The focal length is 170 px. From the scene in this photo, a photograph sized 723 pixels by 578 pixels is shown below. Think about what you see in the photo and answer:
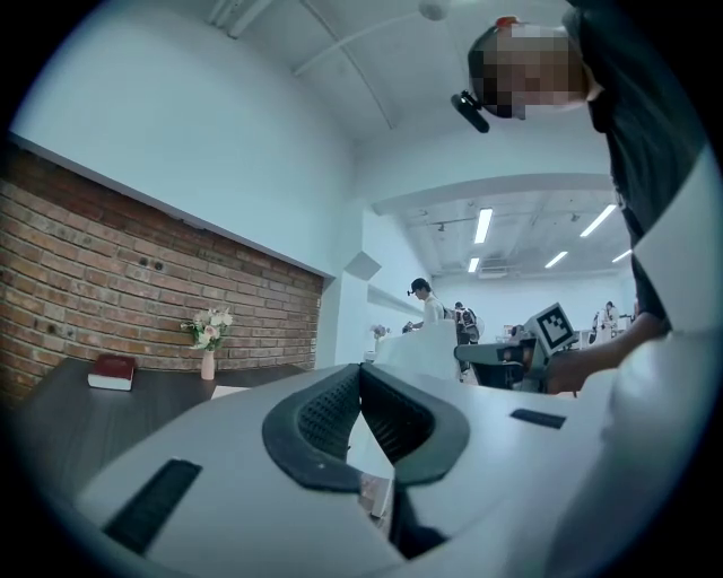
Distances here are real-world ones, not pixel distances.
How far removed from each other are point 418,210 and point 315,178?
2.176 metres

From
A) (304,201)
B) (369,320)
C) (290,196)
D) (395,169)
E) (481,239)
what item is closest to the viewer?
(290,196)

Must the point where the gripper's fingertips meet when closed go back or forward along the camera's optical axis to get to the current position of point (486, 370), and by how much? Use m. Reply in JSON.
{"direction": "forward", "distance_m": 0.114}

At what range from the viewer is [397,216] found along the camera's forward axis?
2.835 metres

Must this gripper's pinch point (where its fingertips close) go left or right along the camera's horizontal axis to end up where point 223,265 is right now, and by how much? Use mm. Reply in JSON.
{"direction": "left", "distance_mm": 717}

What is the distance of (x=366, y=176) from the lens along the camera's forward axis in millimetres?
1542

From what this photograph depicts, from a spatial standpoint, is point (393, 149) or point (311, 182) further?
point (393, 149)

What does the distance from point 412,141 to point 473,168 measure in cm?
70.7

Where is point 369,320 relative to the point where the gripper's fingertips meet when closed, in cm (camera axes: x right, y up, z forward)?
(10.2, -37.9, 201.5)

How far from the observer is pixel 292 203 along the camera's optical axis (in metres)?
0.971

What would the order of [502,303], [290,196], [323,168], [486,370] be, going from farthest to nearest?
[502,303] > [323,168] > [290,196] > [486,370]

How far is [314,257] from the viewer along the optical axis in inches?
44.89

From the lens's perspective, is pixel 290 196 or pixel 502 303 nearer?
pixel 290 196

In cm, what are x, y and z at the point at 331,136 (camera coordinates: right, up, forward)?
(-28.5, 144.5, 130.9)

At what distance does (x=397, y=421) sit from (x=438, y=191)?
60.64 inches

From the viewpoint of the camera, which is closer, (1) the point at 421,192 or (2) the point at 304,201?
(2) the point at 304,201

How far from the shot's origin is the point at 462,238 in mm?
3473

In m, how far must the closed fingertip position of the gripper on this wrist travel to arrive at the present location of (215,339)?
0.755

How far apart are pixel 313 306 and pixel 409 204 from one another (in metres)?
1.214

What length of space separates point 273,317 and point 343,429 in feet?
3.467

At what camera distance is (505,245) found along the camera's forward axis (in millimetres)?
3504

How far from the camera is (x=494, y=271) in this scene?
166.51 inches

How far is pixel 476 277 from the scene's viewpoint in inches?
180.60

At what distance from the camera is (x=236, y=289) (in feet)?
2.601

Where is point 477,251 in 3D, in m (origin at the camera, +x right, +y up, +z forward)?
(3.096, 0.933, 3.988)

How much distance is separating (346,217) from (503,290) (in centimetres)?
511.4

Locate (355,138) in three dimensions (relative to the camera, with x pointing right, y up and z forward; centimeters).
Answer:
(-7.1, 174.5, 163.2)
